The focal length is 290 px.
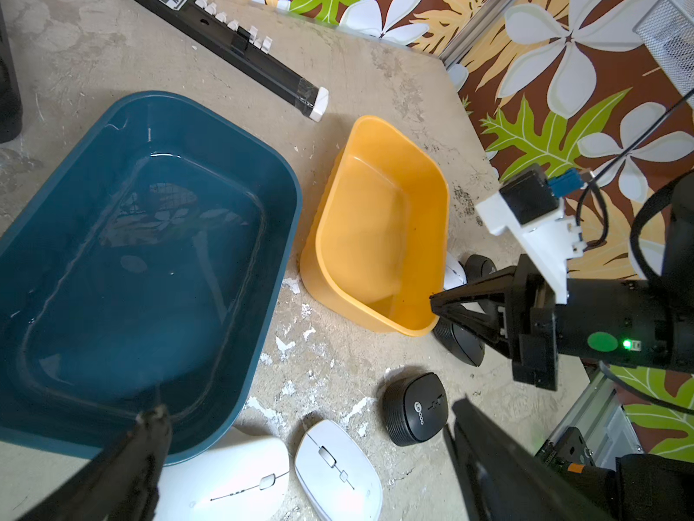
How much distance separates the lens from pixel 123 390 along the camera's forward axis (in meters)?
0.204

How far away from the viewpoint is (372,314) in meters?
0.291

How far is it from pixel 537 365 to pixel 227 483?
0.239 m

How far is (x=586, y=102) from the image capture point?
600 mm

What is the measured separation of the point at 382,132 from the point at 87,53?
0.334 m

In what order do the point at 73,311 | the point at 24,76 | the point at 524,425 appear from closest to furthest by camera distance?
the point at 73,311 → the point at 24,76 → the point at 524,425

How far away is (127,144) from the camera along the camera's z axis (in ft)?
0.757

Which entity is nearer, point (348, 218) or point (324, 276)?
point (324, 276)

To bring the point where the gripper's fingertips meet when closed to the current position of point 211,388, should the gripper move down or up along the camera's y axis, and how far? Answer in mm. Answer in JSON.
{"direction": "down", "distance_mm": 51}

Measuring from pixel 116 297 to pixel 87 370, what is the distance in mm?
53

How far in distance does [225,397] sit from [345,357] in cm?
14.3

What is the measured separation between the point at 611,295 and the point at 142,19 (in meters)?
0.511

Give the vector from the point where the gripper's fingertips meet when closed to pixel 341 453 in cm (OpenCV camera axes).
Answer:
(0.4, 11.2, 16.7)

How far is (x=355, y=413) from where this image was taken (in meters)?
0.310

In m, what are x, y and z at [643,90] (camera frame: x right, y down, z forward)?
(0.497, -0.270, 0.544)

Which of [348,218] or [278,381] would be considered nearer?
[278,381]

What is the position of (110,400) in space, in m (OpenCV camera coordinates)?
(-0.174, 0.096, 0.198)

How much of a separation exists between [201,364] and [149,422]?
175mm

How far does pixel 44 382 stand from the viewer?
0.595 ft

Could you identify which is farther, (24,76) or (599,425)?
(599,425)

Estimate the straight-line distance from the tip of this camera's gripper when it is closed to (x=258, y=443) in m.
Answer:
0.170

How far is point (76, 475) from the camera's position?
0.060 m

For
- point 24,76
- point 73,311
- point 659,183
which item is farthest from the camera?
point 659,183

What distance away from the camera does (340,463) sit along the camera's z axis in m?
0.258

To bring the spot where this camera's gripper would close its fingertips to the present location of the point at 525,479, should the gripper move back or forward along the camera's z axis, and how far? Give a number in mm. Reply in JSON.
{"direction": "back", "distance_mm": 24}

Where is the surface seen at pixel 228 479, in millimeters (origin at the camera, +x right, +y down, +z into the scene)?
(-86, 148, 204)

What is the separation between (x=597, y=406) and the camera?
0.592 metres
